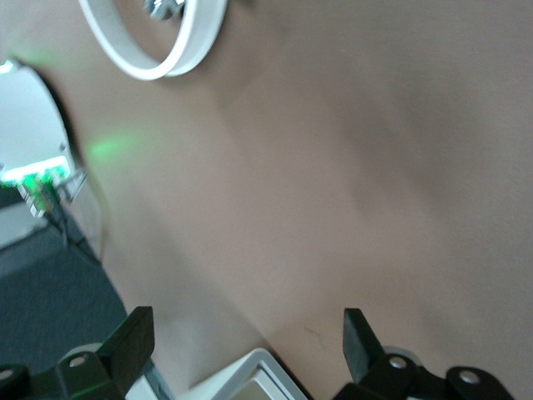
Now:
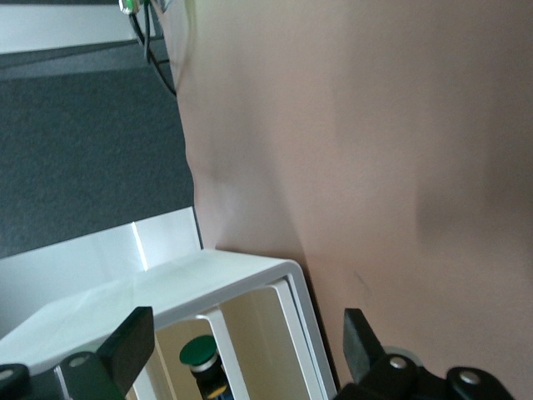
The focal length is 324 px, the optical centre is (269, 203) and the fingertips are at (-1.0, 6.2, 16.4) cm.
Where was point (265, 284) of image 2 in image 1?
[244, 382]
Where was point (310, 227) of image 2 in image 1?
[259, 313]
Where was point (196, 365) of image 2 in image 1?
out of view
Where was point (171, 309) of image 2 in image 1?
out of view
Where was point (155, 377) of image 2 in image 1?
out of view
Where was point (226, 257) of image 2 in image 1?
[201, 385]
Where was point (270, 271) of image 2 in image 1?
[243, 367]
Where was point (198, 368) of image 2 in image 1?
out of view
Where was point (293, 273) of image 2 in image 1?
[264, 359]
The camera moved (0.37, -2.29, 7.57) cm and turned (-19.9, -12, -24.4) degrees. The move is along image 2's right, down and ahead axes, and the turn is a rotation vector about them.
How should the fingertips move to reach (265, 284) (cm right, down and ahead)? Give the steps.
Match in image 1: (244, 382)
Lens distortion: small
Corrected for the turn = (244, 382) rotated by (19.9, 12, 24.4) degrees = (269, 247)
Shift in y = 247 − 284 = -37 px
Pixels from centre = 247 − 203 = 44 px
Depth = (focal length × move down − pixels from centre × move ahead) / shift = (324 × (-2.29) − 44 × 7.57) / (-37) = (-741.96 − 333.08) / (-37) = -1075.04 / (-37) = 29.1 cm
Right of the camera = (x − centre x) × depth / focal length = (265 − 269) × 29.1 / 324 = -0.4 cm
Down from the camera = (y − centre y) × depth / focal length = (284 − 203) × 29.1 / 324 = 7.3 cm
Offset = (right, down, depth) − fingertips = (-0.4, 7.3, 29.1) − (-1.0, 6.2, 16.4) = (0.6, 1.1, 12.7) cm
Between the fingers? no
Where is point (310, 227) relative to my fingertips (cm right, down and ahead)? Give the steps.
Match in image 1: (259, 313)
Lens distortion: small
Corrected for the turn = (259, 313) rotated by (19.9, 12, 24.4) degrees = (305, 200)
Shift in y = 200 − 227 = -27 px
Pixels from centre = 200 − 203 = -3 px
Depth = (focal length × move down − pixels from centre × move ahead) / shift = (324 × (-2.29) − (-3) × 7.57) / (-27) = (-741.96 − (-22.71)) / (-27) = -719.25 / (-27) = 26.6 cm
Right of the camera = (x − centre x) × depth / focal length = (310 − 269) × 26.6 / 324 = 3.4 cm
Down from the camera = (y − centre y) × depth / focal length = (227 − 203) × 26.6 / 324 = 2.0 cm
Offset = (right, down, depth) − fingertips = (3.4, 2.0, 26.6) − (-1.0, 6.2, 16.4) = (4.4, -4.2, 10.2) cm
Between the fingers? no
